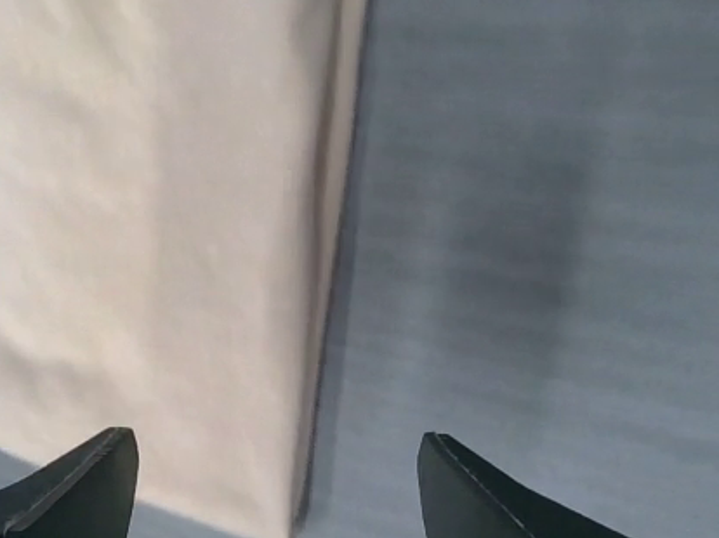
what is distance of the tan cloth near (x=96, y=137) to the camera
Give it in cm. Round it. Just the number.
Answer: 23
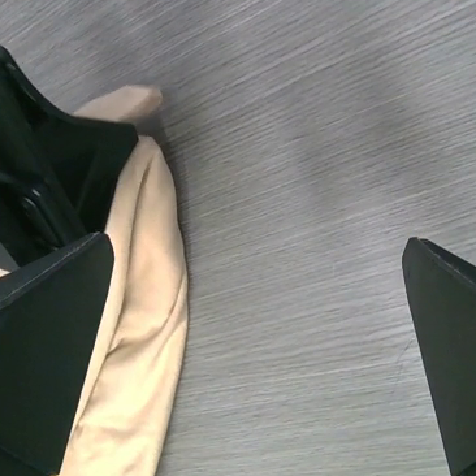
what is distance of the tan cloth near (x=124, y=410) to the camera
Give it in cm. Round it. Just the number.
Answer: 36
